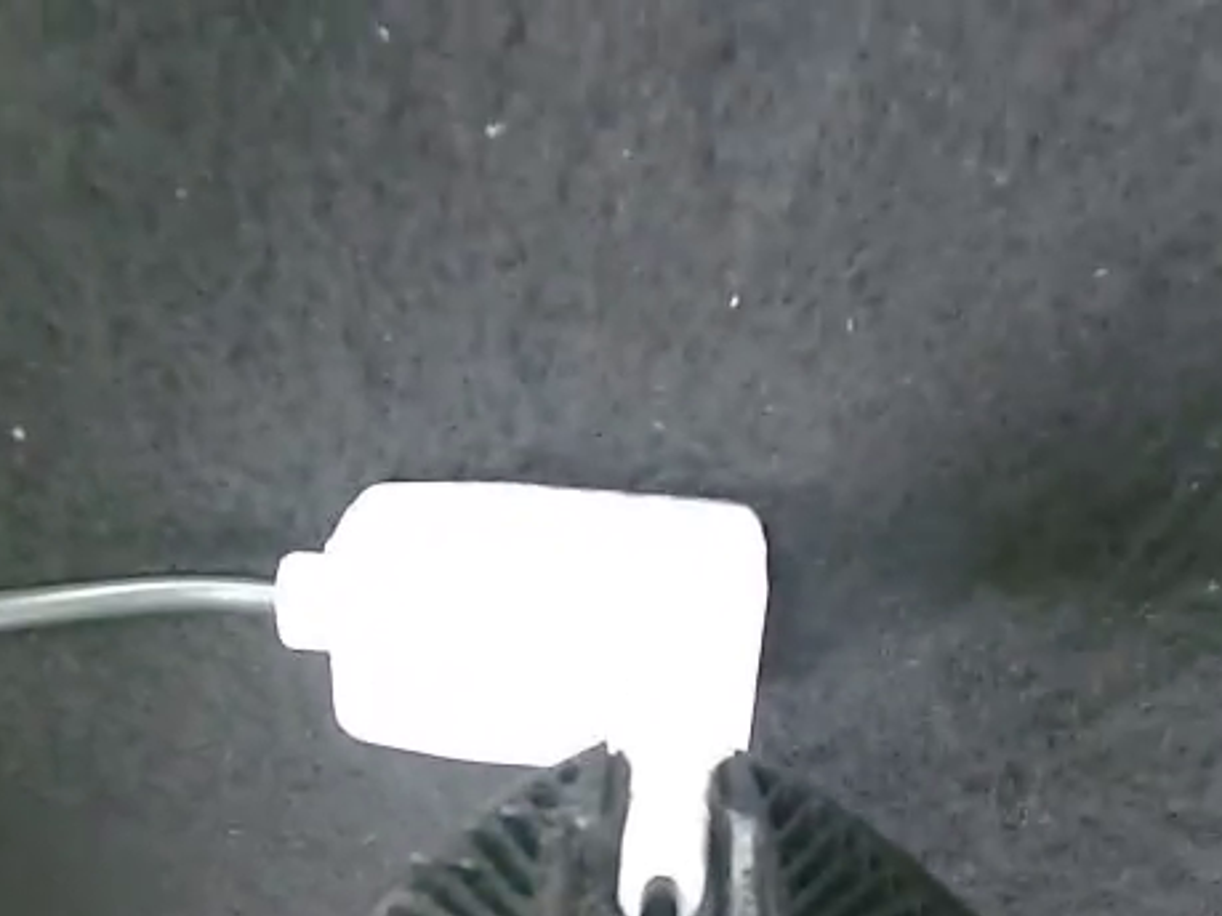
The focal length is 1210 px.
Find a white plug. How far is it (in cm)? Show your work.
Position in the image: (499, 624)
Endpoints: (334, 675), (750, 717)
Size in the image = √((750 − 334)² + (717 − 675)²) = 418 px
True size ≈ 5.0 cm
Distance = focal length × true size ÷ size in the image = 1210 × 5.0 ÷ 418 = 14.5 cm
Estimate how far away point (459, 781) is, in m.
0.170
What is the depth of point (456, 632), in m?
0.141
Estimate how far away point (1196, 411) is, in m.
0.130
